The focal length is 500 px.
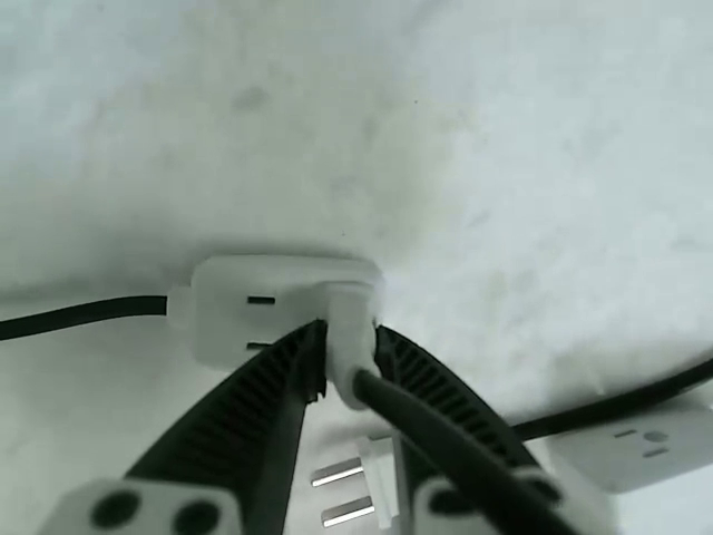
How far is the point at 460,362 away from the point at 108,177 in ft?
0.368

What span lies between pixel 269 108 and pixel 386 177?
1.42 inches

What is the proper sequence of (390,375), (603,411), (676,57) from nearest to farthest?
(390,375)
(676,57)
(603,411)

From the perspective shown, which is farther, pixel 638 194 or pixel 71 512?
pixel 638 194

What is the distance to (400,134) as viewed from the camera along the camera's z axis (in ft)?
0.447

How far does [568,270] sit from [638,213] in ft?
0.080

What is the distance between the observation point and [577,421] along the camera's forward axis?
0.153m

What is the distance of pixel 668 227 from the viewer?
0.472 ft

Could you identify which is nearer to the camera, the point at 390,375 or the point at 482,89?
the point at 390,375

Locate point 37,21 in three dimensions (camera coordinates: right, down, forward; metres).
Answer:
(-0.078, -0.059, 0.126)

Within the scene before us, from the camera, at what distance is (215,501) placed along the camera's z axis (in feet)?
0.243

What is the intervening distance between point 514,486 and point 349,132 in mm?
96

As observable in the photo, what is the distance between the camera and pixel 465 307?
0.148 metres

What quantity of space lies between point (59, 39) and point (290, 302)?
89mm

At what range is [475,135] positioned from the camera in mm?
137

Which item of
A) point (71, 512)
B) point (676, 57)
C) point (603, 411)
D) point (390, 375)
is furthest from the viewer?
point (603, 411)

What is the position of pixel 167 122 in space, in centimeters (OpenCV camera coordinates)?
(-4.8, -3.6, 13.3)

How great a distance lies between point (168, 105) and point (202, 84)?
0.034 feet

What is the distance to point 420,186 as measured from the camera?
0.140m

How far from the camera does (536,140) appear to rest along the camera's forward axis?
13.8 centimetres

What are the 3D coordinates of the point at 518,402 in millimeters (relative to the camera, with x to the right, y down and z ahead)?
(51, 44, 154)

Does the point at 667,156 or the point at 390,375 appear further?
the point at 667,156

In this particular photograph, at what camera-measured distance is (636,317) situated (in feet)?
0.489
